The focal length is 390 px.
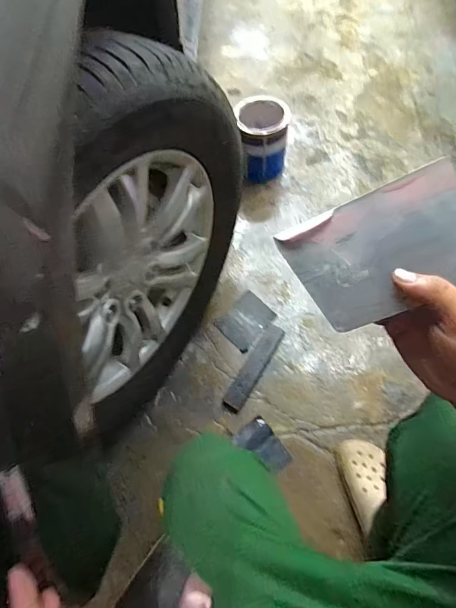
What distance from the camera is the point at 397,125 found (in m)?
1.371

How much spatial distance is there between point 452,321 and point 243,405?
72.6 cm

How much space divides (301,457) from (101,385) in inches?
18.64

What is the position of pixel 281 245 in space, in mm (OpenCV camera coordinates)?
(46, -53, 341)

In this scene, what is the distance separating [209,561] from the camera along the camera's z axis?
21.47 inches

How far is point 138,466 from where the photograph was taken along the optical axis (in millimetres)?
921

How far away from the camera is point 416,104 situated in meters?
1.413

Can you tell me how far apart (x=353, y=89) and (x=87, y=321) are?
137.6 cm

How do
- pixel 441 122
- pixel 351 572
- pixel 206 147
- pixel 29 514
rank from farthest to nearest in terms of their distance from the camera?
pixel 441 122 → pixel 206 147 → pixel 351 572 → pixel 29 514

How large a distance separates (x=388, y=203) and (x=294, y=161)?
3.480 ft

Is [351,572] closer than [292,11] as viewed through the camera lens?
Yes

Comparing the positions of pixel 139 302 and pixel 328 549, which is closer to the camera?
pixel 139 302

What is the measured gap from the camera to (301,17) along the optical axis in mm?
1689

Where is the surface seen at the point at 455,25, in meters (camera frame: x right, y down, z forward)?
(1.011, -1.245, 1.689)

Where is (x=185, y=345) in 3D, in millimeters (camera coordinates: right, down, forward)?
(-115, 104, 1027)

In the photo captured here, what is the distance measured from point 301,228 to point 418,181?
0.310ft

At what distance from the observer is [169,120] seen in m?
0.518

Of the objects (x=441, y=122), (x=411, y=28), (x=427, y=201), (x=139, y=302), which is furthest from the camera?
(x=411, y=28)

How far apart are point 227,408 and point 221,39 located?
1635 mm

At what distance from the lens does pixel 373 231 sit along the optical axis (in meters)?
0.325

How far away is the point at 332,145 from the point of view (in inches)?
52.63

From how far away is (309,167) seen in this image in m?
1.278

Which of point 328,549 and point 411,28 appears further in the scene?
point 411,28
